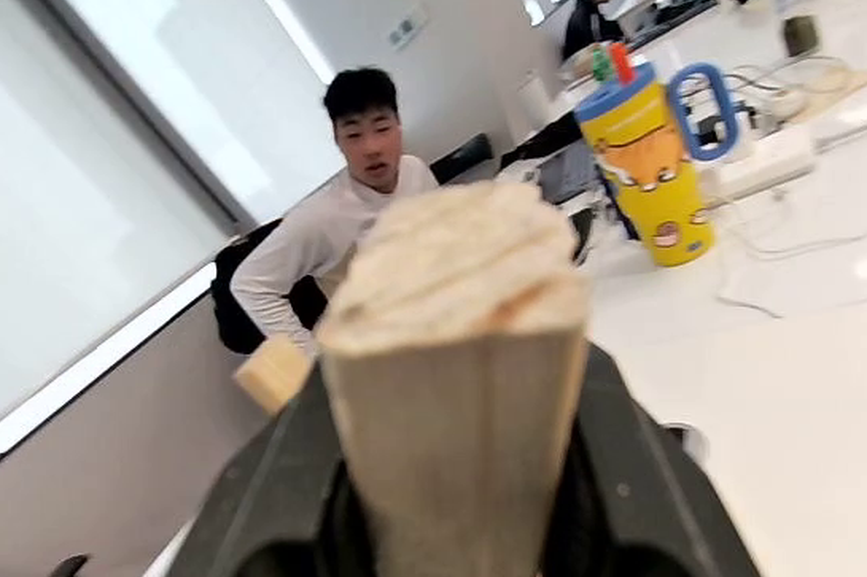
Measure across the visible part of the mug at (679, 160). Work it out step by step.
Real size ≈ 17.3 cm
Edge pixels: (635, 71), (707, 214)
Apparent size = √((707 − 635)² + (214 − 71)²) = 160 px
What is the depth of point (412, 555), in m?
0.067
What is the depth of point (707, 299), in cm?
47.3
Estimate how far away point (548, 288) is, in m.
0.056
